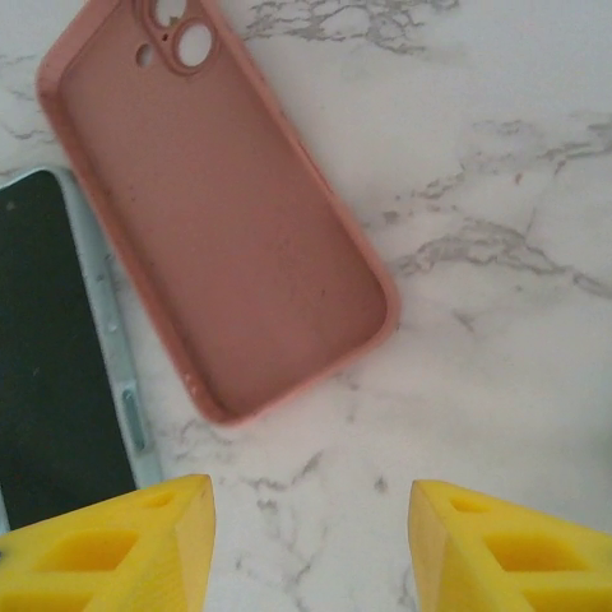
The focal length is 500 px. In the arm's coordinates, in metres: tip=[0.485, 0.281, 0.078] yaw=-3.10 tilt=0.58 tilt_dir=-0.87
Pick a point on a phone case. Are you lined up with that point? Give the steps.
Phone case: pixel (265, 290)
Going straight down, the gripper lands at: (389, 436)
Offset right in the image ~ -0.037 m
Offset up in the image ~ 0.044 m
Image right, in the arm's axes = (cos(yaw), sin(yaw)) = (cos(-3.10), sin(-3.10)) = (-0.999, -0.042)
Image up, in the arm's axes = (-sin(yaw), cos(yaw)) = (0.042, -0.999)
Move = offset right * image right + offset up * image up = -0.037 * (-0.999, -0.042) + 0.044 * (0.042, -0.999) = (0.039, -0.042) m
Target = tip + move = (0.485, 0.281) + (0.039, -0.042) = (0.524, 0.239) m
Length of the move = sqrt(0.039**2 + (-0.042)**2) = 0.057 m
Lined up (within 0.02 m)? 0.057 >= 0.02, so no
